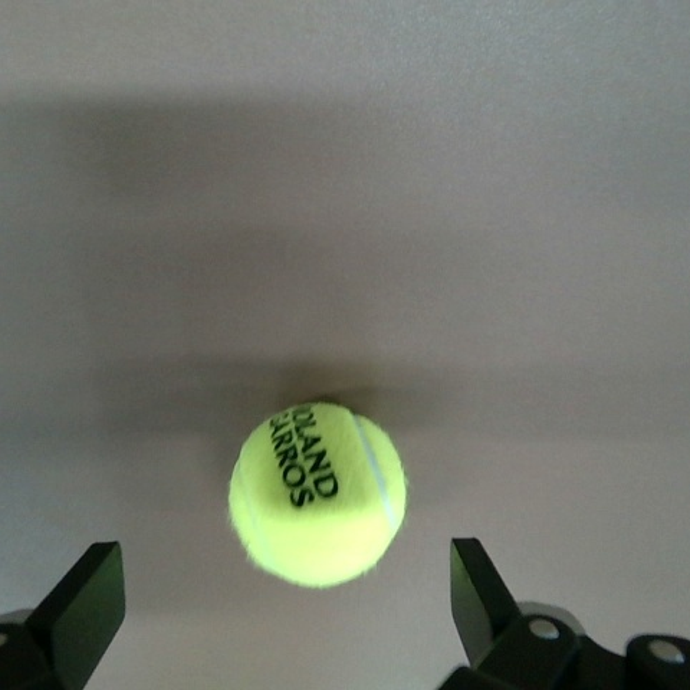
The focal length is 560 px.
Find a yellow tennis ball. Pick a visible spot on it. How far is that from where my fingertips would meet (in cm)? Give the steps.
Where the fingertips would meet: pixel (287, 549), depth ≈ 16.4 cm
Yellow tennis ball: pixel (318, 485), depth ≈ 18.6 cm
Forward = object depth − fingertip depth = 18.6 − 16.4 = 2.2 cm
Right of the fingertips ≈ 0.9 cm
Down from the fingertips ≈ -1.4 cm
Distance = √(forward² + right² + down²) = √(2.2² + 0.9² + (-1.4)²) = 2.8 cm
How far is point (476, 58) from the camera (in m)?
0.182
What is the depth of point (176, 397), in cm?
23.7
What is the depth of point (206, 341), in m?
0.226
